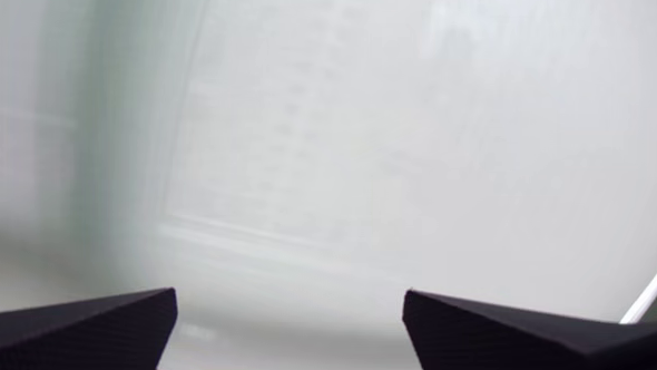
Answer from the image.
Give me the depth of the spot at pixel [571, 275].
A) 68.7 centimeters
B) 158.2 centimeters
C) 104.3 centimeters
Answer: A
At what distance from the camera does the spot at pixel [108, 212] appear?
A) 47.1 centimeters
B) 103.5 centimeters
C) 21.4 centimeters
D) 227.7 centimeters
Answer: A
What's the camera's distance to the spot at pixel [352, 315]?
A) 23.5 centimeters
B) 62.4 centimeters
C) 38.3 centimeters
D) 101.6 centimeters
Answer: B
For this image, is the camera closer to the spot at pixel [444, 182] or not, when compared with the spot at pixel [253, 9]?
A) No
B) Yes
Answer: A
